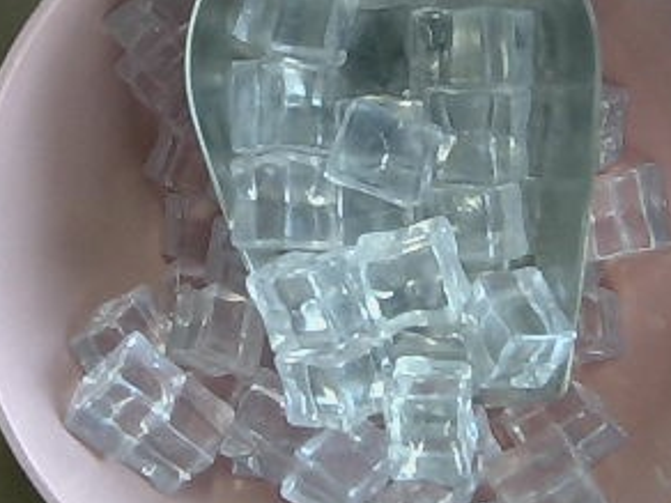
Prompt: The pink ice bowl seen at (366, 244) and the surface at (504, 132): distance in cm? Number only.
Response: 4.6

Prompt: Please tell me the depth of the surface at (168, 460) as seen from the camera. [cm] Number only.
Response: 29.7

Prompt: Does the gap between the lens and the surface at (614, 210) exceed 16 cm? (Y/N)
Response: Y.

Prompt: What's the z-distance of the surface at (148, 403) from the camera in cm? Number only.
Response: 28.8

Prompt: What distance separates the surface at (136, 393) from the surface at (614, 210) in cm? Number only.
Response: 14.6

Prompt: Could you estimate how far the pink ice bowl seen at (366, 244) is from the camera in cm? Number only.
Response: 27.3

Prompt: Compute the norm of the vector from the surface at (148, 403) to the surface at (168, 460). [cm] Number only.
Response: 2.0

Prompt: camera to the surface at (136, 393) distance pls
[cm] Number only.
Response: 28.6

